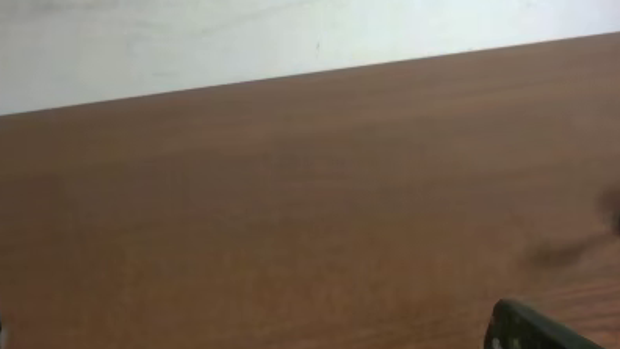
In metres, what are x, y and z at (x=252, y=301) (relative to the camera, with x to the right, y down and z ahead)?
(-0.037, 0.081, 0.328)

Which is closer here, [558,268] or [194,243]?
[558,268]

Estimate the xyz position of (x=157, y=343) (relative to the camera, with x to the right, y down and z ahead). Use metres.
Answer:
(-0.091, 0.101, 0.301)

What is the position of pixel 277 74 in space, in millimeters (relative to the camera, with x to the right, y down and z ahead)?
(-41, -125, 626)

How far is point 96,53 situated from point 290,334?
0.423 meters

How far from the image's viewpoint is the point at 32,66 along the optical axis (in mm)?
556

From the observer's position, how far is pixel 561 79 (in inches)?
22.82

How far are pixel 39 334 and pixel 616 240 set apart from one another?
1.252ft

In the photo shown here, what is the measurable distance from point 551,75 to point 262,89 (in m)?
0.324

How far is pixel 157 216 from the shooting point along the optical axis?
1.322 feet

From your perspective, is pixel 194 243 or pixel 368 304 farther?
pixel 194 243

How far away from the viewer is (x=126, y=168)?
0.466m

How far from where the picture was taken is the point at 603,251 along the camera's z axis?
358mm

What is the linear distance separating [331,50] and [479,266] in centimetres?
35.9

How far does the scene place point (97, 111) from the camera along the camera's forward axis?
0.572m

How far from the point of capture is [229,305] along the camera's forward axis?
32.4 centimetres

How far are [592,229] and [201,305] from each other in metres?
0.273

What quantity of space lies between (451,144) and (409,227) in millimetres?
128

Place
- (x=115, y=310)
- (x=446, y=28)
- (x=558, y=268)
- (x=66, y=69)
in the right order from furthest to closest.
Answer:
(x=446, y=28), (x=66, y=69), (x=558, y=268), (x=115, y=310)

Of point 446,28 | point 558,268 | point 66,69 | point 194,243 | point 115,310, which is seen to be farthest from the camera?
point 446,28

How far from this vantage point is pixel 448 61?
0.640 metres

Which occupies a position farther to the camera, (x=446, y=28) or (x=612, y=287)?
(x=446, y=28)

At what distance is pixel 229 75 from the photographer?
61.4 centimetres
